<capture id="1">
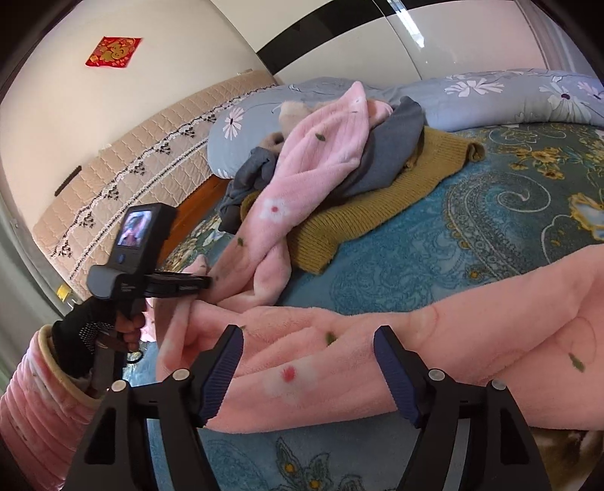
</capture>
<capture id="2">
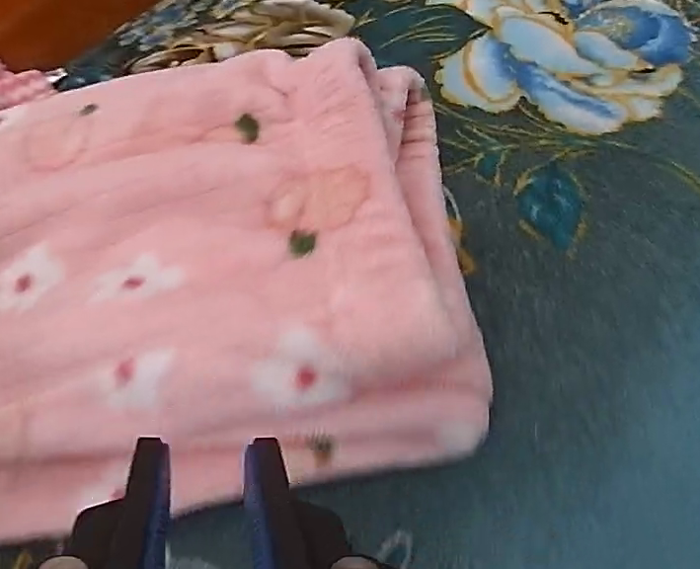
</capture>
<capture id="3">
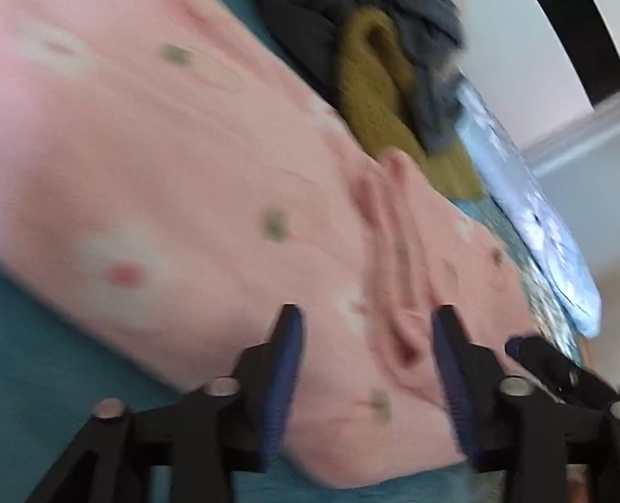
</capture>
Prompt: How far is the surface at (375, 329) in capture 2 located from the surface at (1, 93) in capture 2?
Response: 41.5 centimetres.

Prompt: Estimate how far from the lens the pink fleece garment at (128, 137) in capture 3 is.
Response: 12.5 centimetres.

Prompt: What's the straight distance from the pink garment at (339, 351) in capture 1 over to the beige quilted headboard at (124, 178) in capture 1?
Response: 108.4 centimetres.

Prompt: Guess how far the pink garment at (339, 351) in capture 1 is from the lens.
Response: 12.0 centimetres.

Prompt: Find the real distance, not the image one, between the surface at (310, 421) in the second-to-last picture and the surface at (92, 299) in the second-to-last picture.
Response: 9.4 centimetres.

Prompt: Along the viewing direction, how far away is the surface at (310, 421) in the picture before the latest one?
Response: 20.2 centimetres.

